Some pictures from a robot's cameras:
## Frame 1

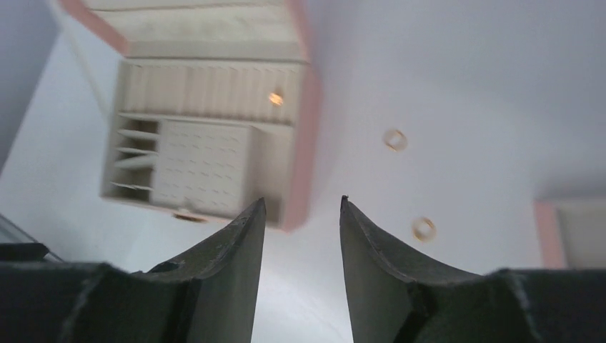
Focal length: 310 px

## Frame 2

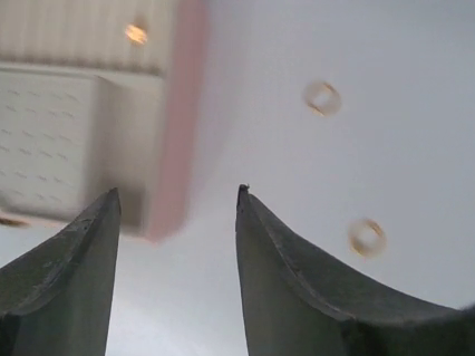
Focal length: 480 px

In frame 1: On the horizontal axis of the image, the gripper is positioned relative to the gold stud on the left.
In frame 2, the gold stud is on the right.
